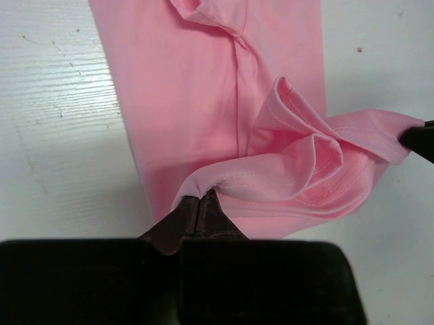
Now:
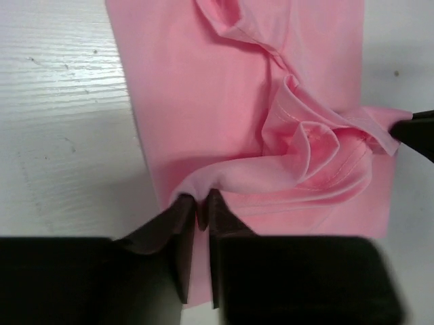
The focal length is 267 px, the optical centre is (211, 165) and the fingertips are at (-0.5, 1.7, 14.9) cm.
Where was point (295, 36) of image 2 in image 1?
[253, 18]
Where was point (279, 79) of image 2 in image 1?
[244, 61]
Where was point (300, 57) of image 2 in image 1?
[261, 38]
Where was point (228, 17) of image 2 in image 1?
[191, 3]
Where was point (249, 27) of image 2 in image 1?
[209, 11]
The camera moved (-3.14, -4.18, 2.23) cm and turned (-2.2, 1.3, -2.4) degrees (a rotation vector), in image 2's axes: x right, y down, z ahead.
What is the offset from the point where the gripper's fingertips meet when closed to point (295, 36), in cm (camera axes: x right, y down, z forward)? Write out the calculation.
In image 1: (253, 18)
Lens distortion: small
Corrected for the turn = (253, 18) rotated by (2.2, -1.3, 2.4) degrees = (254, 7)
Disparity in x = 254 - 295 = -41 px
Pixels from centre = 254 - 211 = 43 px
Depth = (focal length · move right - pixels from centre · move ahead) / disparity = (267 · (-3.14) - 43 · 2.23) / (-41) = (-838.38 - 95.89) / (-41) = -934.27 / (-41) = 22.8 cm
Right of the camera = (x - centre x) · depth / focal length = (295 - 211) · 22.8 / 267 = 7.2 cm
Down from the camera = (y - centre y) · depth / focal length = (36 - 165) · 22.8 / 267 = -11.0 cm
From the fingertips = (right, down, depth) - fingertips = (7.2, -11.0, 22.8) - (-0.5, 1.7, 14.9) = (7.7, -12.7, 7.9) cm
Would the fingertips close on that exact spot? no
